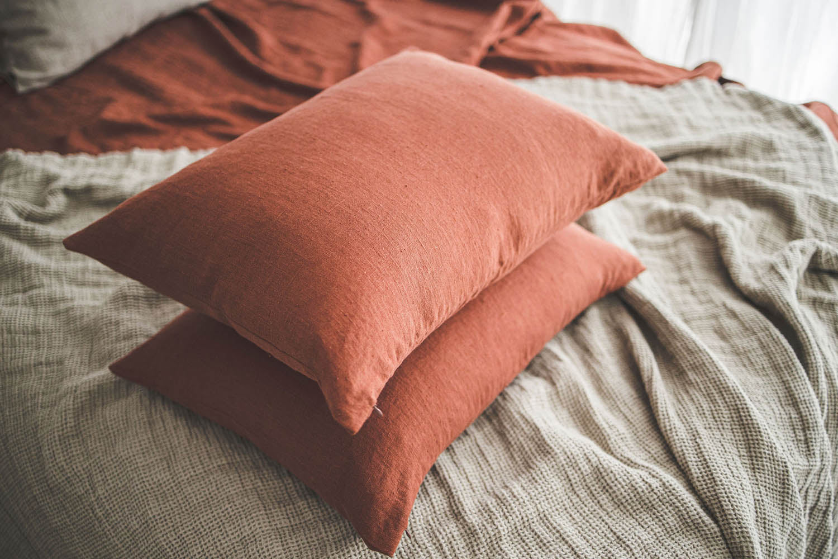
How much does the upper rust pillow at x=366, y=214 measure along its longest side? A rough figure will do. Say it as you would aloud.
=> Seven hundred millimetres
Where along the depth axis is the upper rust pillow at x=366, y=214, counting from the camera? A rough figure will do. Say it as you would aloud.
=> Eight hundred fifty-seven millimetres
